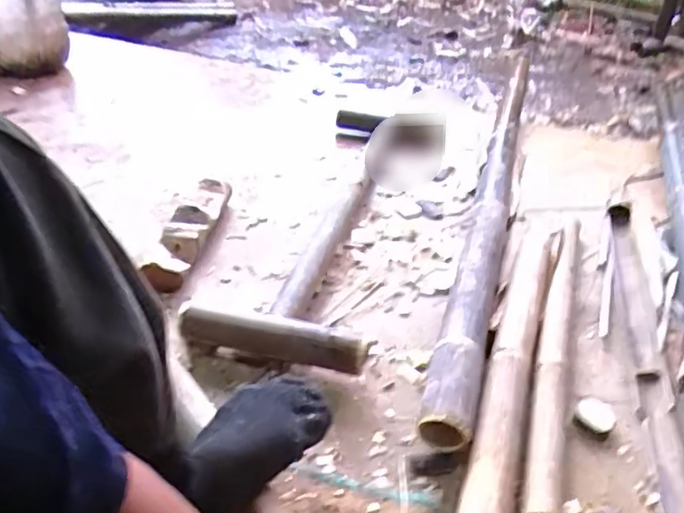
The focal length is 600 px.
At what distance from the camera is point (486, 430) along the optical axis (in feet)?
2.25

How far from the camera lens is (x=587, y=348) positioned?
2.866 feet

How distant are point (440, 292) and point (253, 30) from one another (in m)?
1.94

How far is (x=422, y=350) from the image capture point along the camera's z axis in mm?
851

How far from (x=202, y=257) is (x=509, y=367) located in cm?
50.0

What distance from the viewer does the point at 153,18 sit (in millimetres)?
2434

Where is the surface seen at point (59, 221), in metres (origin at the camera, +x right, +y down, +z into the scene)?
(-0.170, -0.021, 0.361)

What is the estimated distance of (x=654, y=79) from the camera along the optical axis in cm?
233.4

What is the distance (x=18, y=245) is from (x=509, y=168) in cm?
104.5

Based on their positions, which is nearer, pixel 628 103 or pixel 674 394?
pixel 674 394

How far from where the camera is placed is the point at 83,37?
1.88 metres

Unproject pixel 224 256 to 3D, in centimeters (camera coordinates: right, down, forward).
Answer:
(-19.7, -0.1, 100.8)

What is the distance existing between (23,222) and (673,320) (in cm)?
92.4

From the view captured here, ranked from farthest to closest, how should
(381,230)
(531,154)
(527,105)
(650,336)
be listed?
(527,105) > (531,154) > (381,230) > (650,336)

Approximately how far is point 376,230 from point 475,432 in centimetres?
50.1

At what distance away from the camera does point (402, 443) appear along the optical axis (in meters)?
0.73

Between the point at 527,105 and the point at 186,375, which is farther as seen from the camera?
the point at 527,105

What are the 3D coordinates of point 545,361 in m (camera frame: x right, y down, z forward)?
(0.276, 0.142, 0.814)

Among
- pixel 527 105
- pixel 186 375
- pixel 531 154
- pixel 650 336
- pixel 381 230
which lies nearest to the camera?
pixel 186 375

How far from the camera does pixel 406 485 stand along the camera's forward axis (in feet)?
2.25

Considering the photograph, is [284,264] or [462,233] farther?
[462,233]

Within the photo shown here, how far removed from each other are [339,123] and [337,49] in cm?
119.8

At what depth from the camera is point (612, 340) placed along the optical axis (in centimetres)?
88.6
